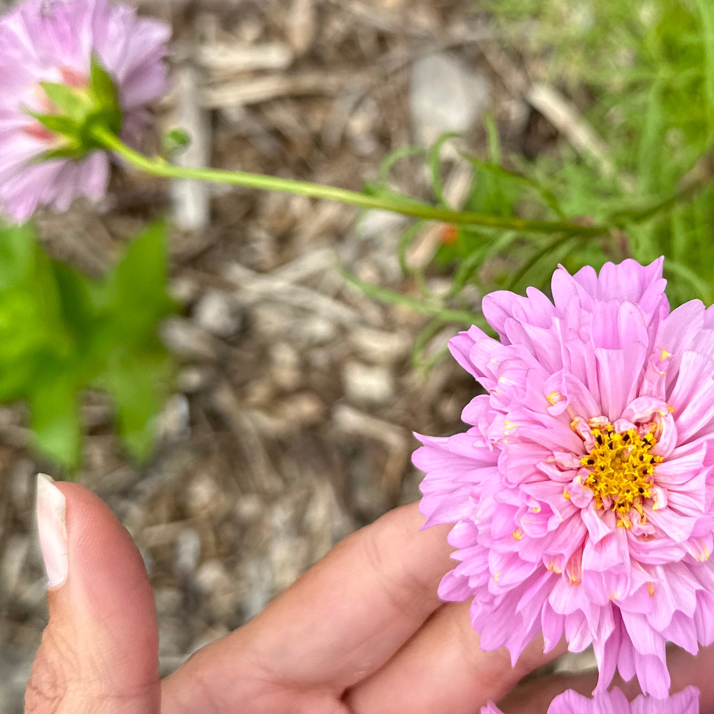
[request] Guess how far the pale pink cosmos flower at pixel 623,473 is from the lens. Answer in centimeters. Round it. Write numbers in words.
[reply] twenty-eight centimetres
